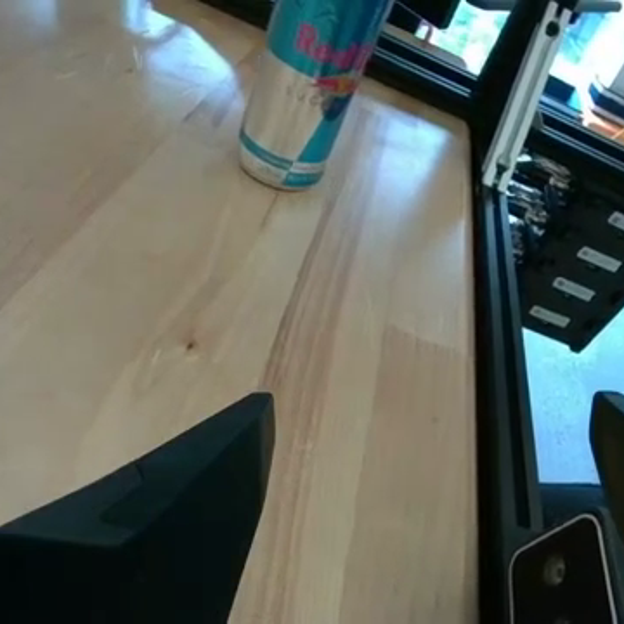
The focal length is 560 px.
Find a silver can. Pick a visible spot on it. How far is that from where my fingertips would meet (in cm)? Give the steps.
Where the fingertips would meet: at (426, 416), depth ≈ 11.0 cm
Silver can: at (305, 85), depth ≈ 26.4 cm
Forward = object depth - fingertip depth = 26.4 - 11.0 = 15.4 cm
Right of the fingertips ≈ -4.2 cm
Down from the fingertips ≈ -12.9 cm
Total distance = √(forward² + right² + down²) = √(15.4² + (-4.2)² + (-12.9)²) = 20.5 cm
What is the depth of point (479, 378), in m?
0.273
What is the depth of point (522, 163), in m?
0.517
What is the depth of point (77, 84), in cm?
30.9
